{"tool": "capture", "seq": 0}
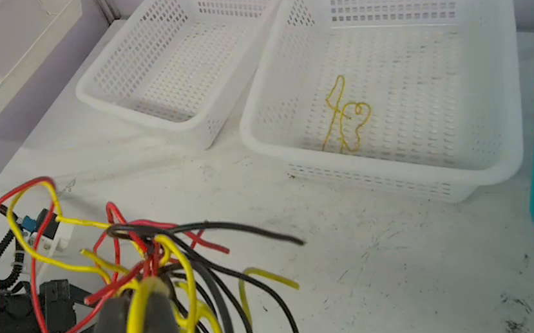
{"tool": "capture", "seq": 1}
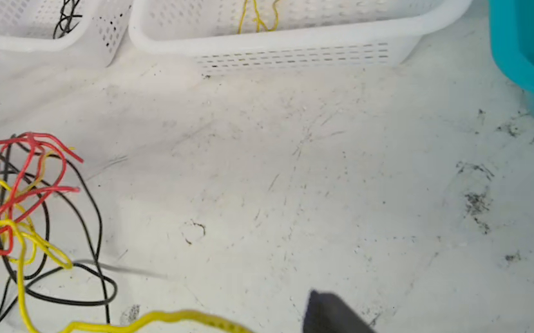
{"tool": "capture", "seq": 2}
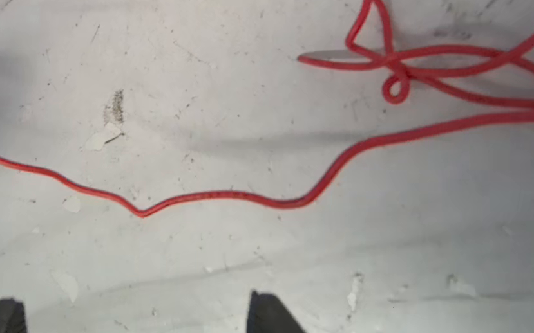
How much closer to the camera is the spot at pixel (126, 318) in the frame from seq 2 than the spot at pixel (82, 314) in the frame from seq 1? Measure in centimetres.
15.8
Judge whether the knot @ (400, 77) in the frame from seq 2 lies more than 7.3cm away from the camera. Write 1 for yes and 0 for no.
1
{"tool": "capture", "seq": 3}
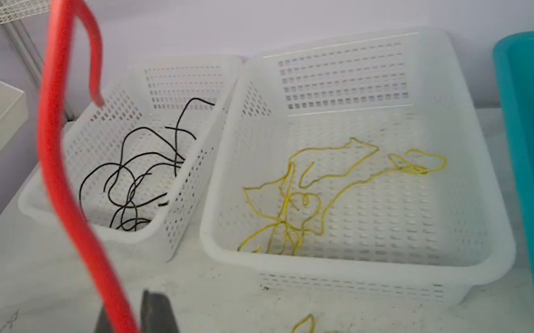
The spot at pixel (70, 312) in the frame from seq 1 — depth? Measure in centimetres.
40.5
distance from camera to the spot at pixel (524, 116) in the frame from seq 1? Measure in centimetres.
39.7
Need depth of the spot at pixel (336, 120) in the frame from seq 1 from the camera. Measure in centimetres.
42.4
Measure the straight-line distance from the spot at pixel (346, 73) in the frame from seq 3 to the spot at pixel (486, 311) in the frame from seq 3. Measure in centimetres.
30.9
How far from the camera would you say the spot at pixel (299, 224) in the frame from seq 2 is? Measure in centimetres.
19.5
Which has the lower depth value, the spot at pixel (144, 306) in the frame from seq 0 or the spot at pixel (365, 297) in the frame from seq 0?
spot at pixel (144, 306) in the frame from seq 0
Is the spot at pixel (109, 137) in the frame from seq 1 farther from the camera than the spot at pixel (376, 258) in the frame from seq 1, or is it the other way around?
spot at pixel (109, 137) in the frame from seq 1
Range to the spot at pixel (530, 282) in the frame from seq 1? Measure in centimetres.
36.1
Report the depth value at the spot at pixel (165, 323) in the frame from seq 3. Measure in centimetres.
8.7
